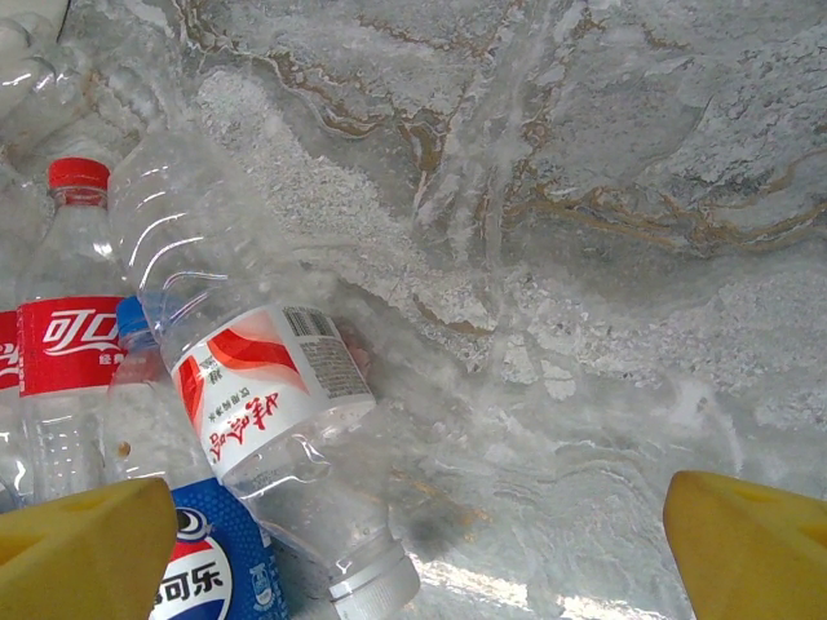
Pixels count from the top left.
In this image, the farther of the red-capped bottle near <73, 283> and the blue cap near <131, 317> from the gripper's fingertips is the red-capped bottle.
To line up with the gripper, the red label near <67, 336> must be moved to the right in this image.
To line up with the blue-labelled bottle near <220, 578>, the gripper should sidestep left.
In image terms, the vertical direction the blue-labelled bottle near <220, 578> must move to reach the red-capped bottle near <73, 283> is up.
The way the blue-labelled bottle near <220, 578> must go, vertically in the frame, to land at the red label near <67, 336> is up.
